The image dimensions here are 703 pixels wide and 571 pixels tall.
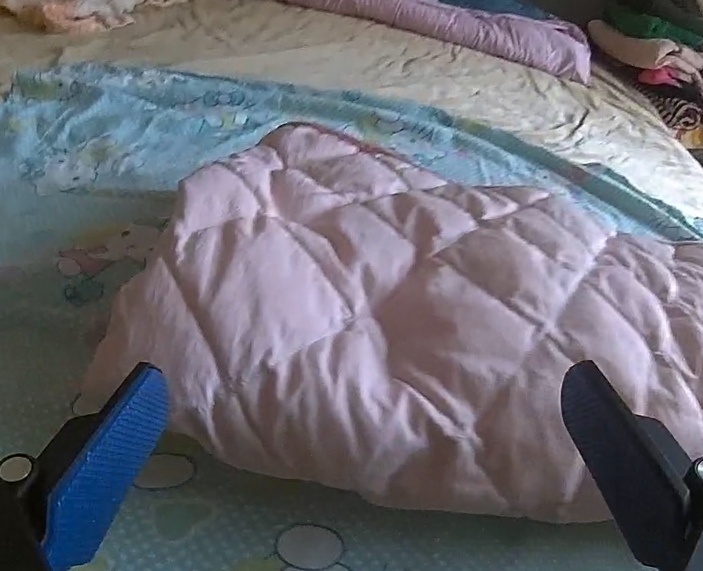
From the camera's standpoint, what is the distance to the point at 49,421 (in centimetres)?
23.0

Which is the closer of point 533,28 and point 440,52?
point 440,52

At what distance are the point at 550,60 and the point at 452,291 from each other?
1.25 m

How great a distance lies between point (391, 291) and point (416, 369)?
46 millimetres

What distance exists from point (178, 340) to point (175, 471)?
10.1 centimetres

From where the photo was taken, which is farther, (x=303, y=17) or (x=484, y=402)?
(x=303, y=17)

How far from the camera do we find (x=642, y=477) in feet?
0.23

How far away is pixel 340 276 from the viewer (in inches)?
9.33

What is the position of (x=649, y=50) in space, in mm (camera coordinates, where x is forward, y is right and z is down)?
(1392, 1113, -842)

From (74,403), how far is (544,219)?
33.0 cm

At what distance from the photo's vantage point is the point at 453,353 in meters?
0.22

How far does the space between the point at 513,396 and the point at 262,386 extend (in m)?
0.11

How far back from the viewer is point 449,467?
19.5 cm

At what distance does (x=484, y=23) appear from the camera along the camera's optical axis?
3.829 feet

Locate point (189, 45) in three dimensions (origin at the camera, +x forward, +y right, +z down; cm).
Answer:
(76.2, -29.7, -42.6)

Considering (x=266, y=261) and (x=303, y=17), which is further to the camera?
(x=303, y=17)

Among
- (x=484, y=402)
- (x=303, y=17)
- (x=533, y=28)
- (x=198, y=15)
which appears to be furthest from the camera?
(x=533, y=28)

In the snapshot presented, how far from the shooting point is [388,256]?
258 millimetres

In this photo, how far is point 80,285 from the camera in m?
0.31

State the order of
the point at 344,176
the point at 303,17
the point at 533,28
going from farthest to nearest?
1. the point at 533,28
2. the point at 303,17
3. the point at 344,176

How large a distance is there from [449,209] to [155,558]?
0.27 metres

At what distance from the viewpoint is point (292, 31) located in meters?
0.93

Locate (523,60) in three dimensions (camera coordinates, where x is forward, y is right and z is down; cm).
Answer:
(118.3, 48.0, -61.6)
